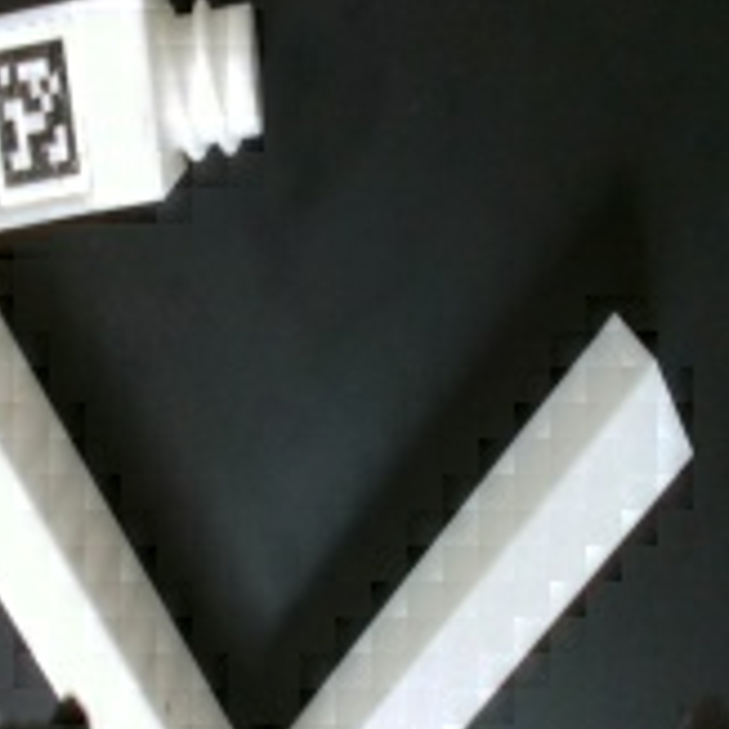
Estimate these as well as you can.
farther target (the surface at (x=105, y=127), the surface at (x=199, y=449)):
the surface at (x=199, y=449)
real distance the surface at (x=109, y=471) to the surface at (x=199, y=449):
0.030m
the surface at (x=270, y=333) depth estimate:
0.222m
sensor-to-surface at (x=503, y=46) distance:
0.211m
